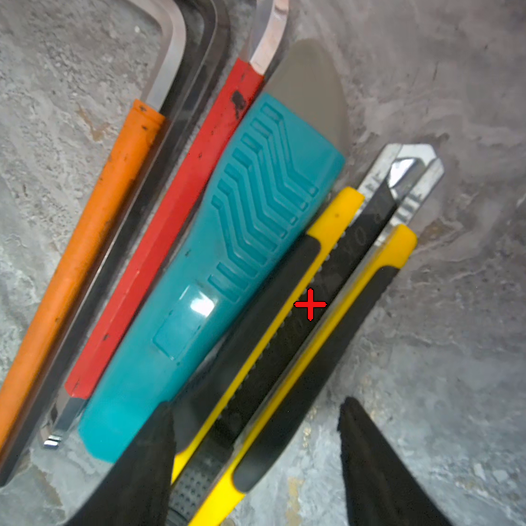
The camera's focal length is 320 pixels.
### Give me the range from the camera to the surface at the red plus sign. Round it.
The depth at the surface at the red plus sign is 10 centimetres.

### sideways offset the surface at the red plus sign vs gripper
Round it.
The lateral shift required before the jaws line up with the surface at the red plus sign is 2 centimetres to the right.

